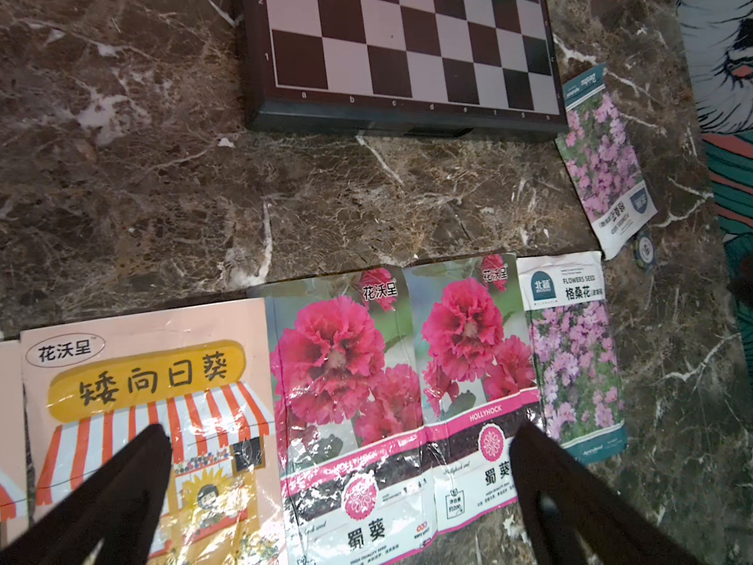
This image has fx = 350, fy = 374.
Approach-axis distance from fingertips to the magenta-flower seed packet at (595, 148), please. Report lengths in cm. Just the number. 30.5
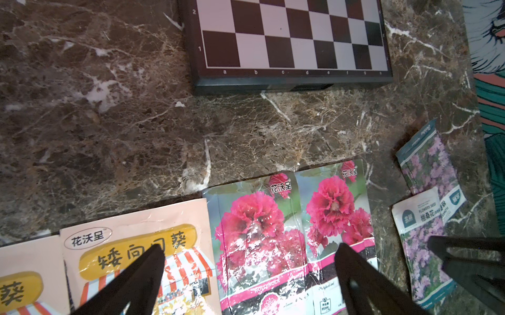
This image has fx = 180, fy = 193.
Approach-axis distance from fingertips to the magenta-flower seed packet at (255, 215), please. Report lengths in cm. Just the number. 8.0
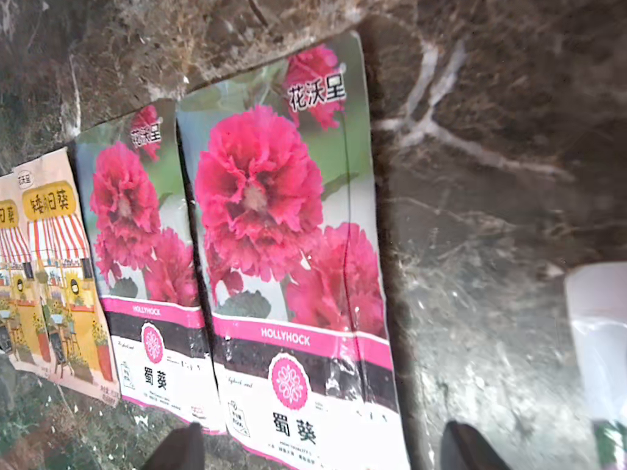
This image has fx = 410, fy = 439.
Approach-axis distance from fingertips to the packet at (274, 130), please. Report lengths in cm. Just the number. 10.6
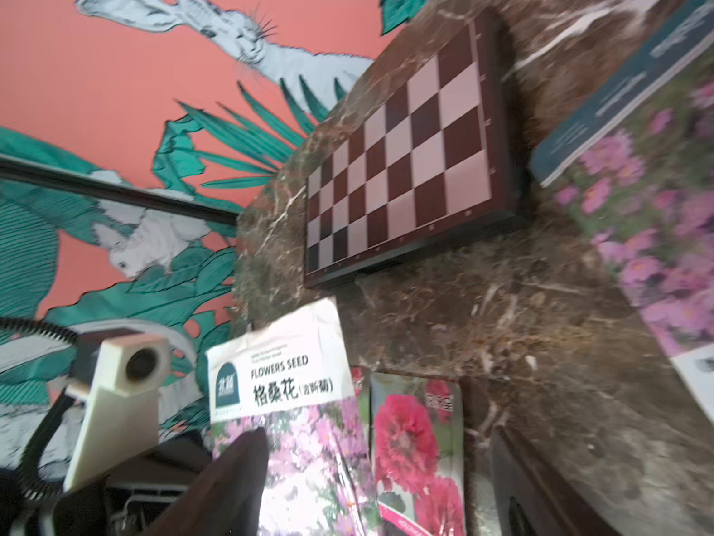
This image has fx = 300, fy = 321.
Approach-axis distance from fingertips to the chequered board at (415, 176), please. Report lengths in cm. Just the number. 19.1
